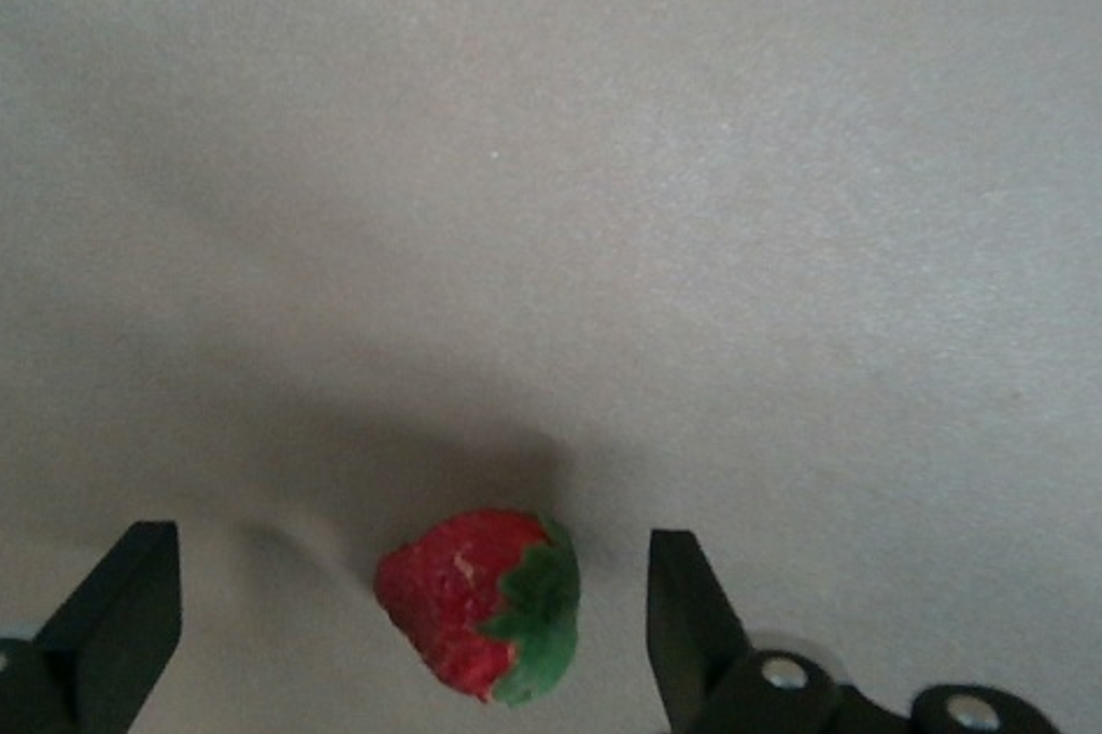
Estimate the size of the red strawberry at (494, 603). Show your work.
Physical size ≈ 3.0 cm
Edges: (445, 523), (546, 688)
Size in the image = √((546 - 445)² + (688 - 523)²) = 193 px
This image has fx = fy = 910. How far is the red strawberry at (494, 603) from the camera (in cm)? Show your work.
Depth = focal length × physical size / size in the image = 910 × 3.0 / 193 = 14.1 cm
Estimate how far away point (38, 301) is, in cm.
15.9
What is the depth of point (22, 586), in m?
0.17
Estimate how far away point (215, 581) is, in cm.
16.7
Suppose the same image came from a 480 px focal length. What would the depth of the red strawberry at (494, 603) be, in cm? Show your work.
Depth = focal length × physical size / size in the image = 480 × 3.0 / 193 = 7.5 cm
